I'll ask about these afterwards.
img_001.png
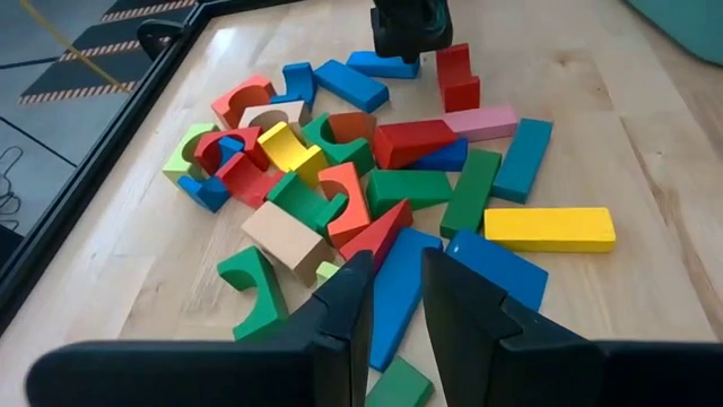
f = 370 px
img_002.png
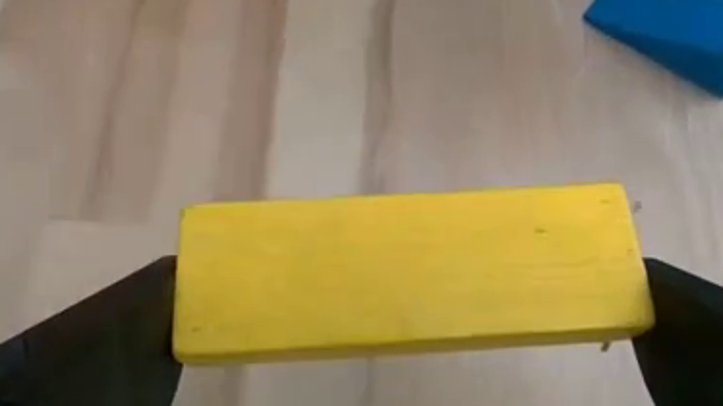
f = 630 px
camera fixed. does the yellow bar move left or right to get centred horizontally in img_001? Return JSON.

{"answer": "left"}

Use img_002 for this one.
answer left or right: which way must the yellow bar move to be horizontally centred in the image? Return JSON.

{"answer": "left"}

